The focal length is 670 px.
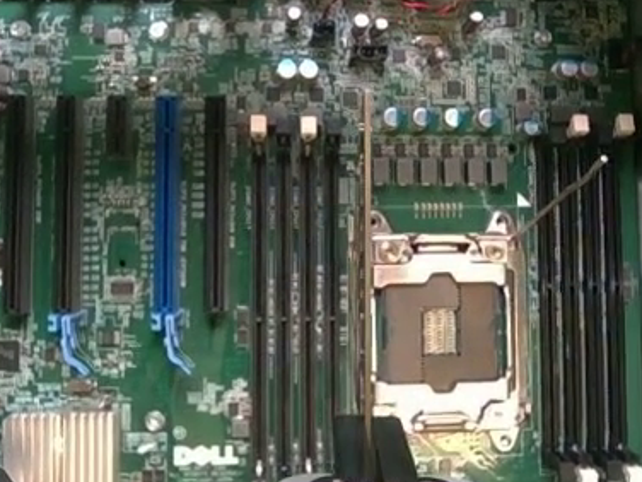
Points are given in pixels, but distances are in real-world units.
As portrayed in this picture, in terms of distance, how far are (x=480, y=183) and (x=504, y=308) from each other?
2.18 inches

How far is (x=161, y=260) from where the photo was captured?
27.9 cm

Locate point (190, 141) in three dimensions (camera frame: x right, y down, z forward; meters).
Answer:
(-0.056, -0.043, 0.287)

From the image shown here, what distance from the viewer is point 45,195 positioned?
0.926 feet

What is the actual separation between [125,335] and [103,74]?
0.112 meters

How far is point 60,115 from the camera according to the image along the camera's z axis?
0.278 meters

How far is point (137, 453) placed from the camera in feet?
0.942

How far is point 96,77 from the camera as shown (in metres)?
0.283

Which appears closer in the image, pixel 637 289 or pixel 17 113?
pixel 17 113

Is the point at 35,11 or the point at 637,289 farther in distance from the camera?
the point at 637,289

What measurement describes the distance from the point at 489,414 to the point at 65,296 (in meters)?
0.184

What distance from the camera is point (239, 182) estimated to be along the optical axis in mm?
289

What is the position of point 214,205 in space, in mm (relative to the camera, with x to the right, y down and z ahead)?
(-45, -15, 284)

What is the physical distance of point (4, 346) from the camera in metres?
0.281

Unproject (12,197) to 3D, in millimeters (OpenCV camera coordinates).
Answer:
(-127, -18, 275)

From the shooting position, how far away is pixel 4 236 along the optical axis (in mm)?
274

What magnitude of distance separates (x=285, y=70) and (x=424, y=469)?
18.0 centimetres

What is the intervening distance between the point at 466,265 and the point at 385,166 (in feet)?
0.182

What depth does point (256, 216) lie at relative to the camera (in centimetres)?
28.6

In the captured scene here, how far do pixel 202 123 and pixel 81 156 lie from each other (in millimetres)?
53
